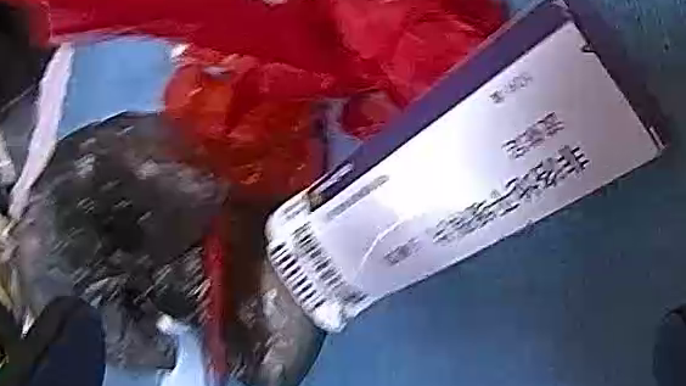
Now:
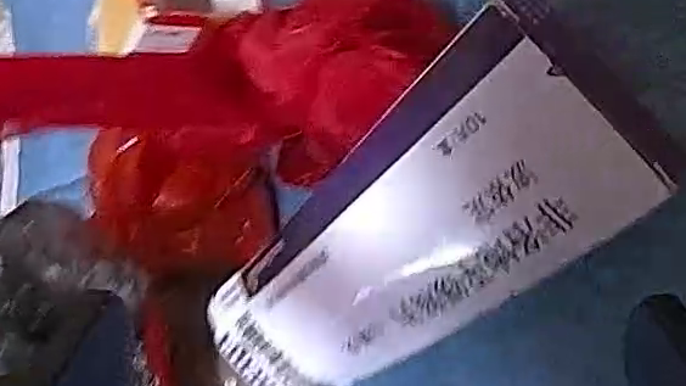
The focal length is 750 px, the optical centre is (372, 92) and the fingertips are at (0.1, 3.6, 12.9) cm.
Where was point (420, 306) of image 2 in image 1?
[454, 227]
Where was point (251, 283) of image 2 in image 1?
[315, 198]
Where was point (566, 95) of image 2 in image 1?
[593, 68]
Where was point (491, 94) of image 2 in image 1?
[538, 60]
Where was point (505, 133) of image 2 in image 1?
[545, 90]
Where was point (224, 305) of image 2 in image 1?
[285, 217]
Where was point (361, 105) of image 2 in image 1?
[433, 65]
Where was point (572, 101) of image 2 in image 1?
[597, 73]
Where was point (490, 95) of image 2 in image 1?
[537, 61]
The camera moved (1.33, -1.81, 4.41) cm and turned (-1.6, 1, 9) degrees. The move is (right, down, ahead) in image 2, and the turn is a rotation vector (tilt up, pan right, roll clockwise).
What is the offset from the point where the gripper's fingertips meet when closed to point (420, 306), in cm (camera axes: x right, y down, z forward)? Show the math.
Match in image 1: (454, 227)
Lens distortion: small
With the camera's turn undone = (454, 227) rotated by (1.6, -1, -9) degrees = (459, 192)
Shift in y = 192 - 306 = -114 px
Pixels from centre = 192 - 92 = 100 px
Depth = (focal length * move down - pixels from centre * move ahead) / shift = (750 * (-1.81) - 100 * 4.41) / (-114) = (-1357.5 - 441) / (-114) = -1798.5 / (-114) = 15.8 cm
Right of the camera = (x - centre x) * depth / focal length = (420 - 372) * 15.8 / 750 = 1.0 cm
Down from the camera = (y - centre y) * depth / focal length = (306 - 92) * 15.8 / 750 = 4.5 cm
Offset = (right, down, depth) - fingertips = (1.0, 4.5, 15.8) - (0.1, 3.6, 12.9) = (0.9, 0.9, 2.9) cm
If I closed now, would that point be between the fingertips? no
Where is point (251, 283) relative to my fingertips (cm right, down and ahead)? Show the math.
Match in image 1: (315, 198)
Lens distortion: small
With the camera's turn undone = (315, 198) rotated by (1.6, -1, -9) degrees = (318, 186)
Shift in y = 186 - 283 = -97 px
Pixels from centre = 186 - 92 = 94 px
Depth = (focal length * move down - pixels from centre * move ahead) / shift = (750 * (-1.81) - 94 * 4.41) / (-97) = (-1357.5 - 414.54) / (-97) = -1772.04 / (-97) = 18.3 cm
Right of the camera ≈ -3.1 cm
Down from the camera ≈ 4.8 cm
Offset = (right, down, depth) - fingertips = (-3.1, 4.8, 18.3) - (0.1, 3.6, 12.9) = (-3.2, 1.2, 5.4) cm
If I closed now, would that point be between the fingertips? no
